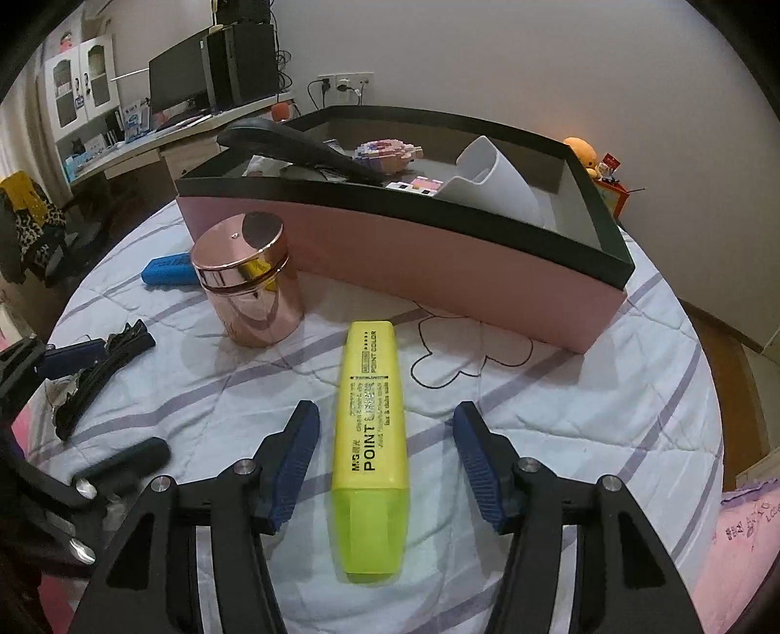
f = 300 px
For my lab report, what is the width of the yellow highlighter seen at (369, 487), in millimetres? Roughly is fine. Spell it out. Answer: twenty-four millimetres
Say which is nearer to the lens: the black hair clip seen at (142, 340) or the yellow highlighter seen at (369, 487). Answer: the yellow highlighter
dist the rose-gold jar seen at (247, 273) to the black hair clip seen at (142, 340), in millimetres? Roughly is fine. Spell it out. Answer: eighty-eight millimetres
